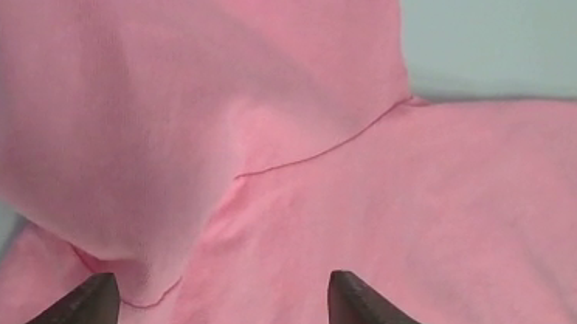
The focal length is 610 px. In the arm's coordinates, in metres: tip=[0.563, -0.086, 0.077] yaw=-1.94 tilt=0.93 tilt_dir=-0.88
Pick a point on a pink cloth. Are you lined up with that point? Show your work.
Pink cloth: at (202, 129)
Going straight down, the gripper lands at: (155, 258)
Offset right in the picture ≈ 0.020 m
Offset up in the picture ≈ 0.038 m
Picture right, in the arm's axes = (cos(yaw), sin(yaw)) = (cos(-1.94), sin(-1.94)) = (-0.361, -0.933)
Picture up, in the arm's axes = (-sin(yaw), cos(yaw)) = (0.933, -0.361)
Move = offset right · picture right + offset up · picture up = 0.020 · (-0.361, -0.933) + 0.038 · (0.933, -0.361) = (0.028, -0.032) m
Target = tip + move = (0.563, -0.086) + (0.028, -0.032) = (0.591, -0.118) m
Distance to move = √(0.028² + (-0.032)²) = 0.043 m
Lined up (within 0.02 m)? 0.043 ≥ 0.02, so no
